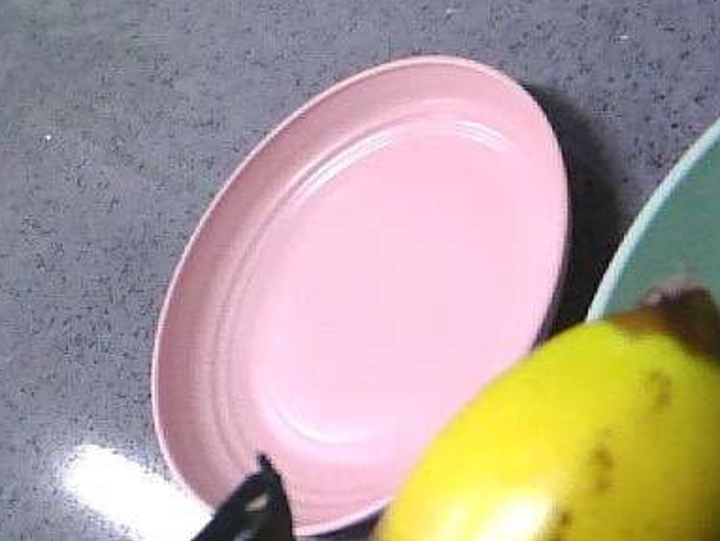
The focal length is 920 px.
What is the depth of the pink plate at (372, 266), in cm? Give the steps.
Actual size: about 19.7 cm
Edge pixels: (177, 478), (530, 100)
Size in the image = sqrt((530 - 177)^2 + (478 - 100)^2) = 517 px
Distance = focal length * actual size / size in the image = 920 * 19.7 / 517 = 35.1 cm
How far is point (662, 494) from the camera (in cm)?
8.8
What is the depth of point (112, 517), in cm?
39.8
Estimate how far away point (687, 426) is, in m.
0.09
